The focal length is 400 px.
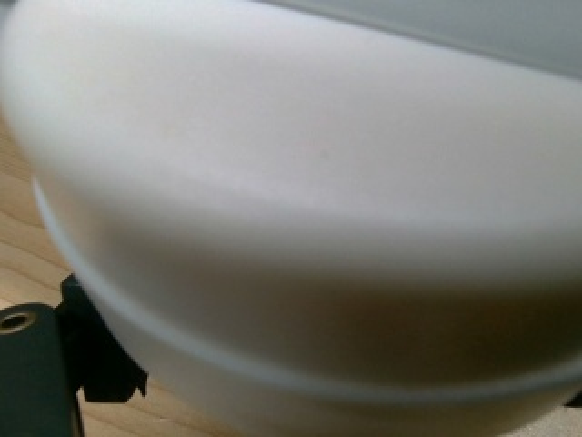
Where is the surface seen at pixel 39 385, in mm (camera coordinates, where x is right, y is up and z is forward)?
(-34, -23, 54)

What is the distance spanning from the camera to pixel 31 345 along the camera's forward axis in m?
0.06

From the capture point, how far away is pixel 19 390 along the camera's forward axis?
0.173ft

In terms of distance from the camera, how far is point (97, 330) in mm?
77

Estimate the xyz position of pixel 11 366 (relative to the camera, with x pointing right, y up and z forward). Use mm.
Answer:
(-40, -21, 57)

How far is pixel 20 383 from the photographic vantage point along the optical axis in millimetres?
54

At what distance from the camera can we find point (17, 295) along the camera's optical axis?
0.15 metres

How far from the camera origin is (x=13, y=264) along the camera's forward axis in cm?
16.0

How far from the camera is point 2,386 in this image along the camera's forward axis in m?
0.05

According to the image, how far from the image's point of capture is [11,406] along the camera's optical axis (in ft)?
0.17

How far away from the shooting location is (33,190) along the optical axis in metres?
0.19

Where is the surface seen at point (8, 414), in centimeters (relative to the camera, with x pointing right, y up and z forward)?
(-3.5, -2.4, 4.9)
